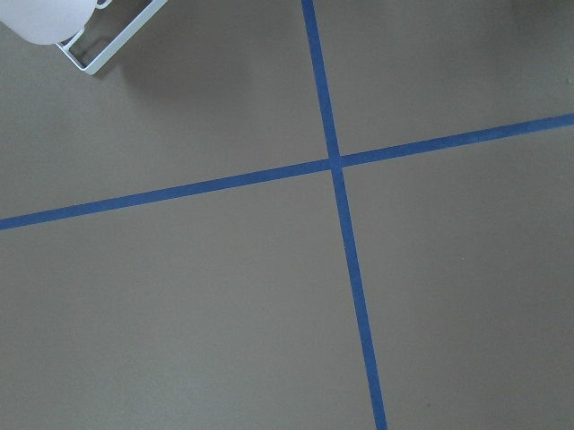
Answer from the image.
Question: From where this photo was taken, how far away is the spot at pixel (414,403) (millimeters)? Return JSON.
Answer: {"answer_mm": 375}

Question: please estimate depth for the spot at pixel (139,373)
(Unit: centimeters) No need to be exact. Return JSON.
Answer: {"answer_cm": 39}

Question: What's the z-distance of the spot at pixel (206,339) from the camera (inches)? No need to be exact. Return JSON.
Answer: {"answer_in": 15}

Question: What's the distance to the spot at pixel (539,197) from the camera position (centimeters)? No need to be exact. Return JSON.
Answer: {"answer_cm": 36}

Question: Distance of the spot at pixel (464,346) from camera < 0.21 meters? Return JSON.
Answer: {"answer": false}

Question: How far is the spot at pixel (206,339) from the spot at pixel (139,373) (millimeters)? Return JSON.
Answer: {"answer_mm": 73}

